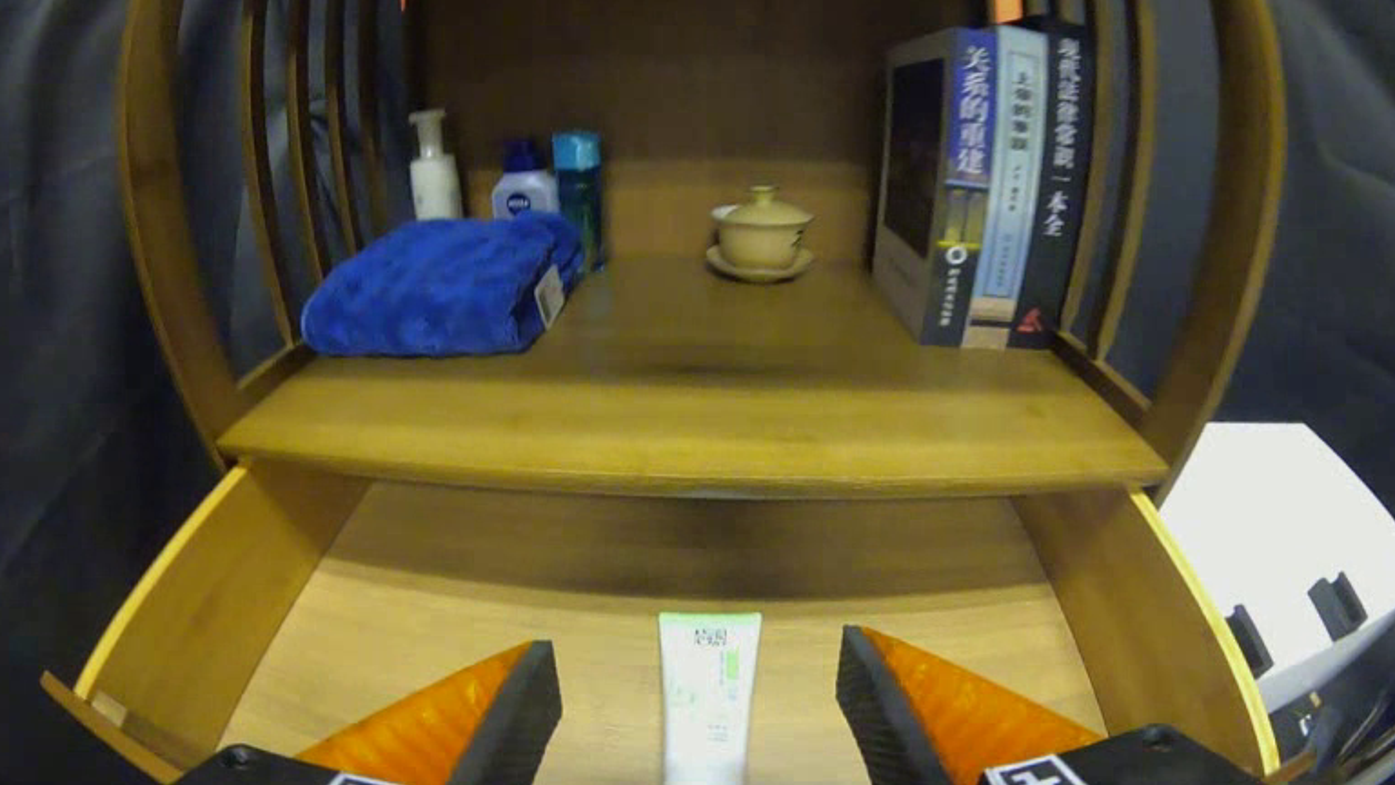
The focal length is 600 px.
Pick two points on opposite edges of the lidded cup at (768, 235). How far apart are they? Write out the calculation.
True span ≈ 7.6 cm
Endpoints: (712, 235), (803, 235)
Apparent span = 803 - 712 = 91 px
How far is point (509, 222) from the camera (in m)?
0.45
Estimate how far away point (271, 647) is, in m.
0.28
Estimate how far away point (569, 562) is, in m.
0.36
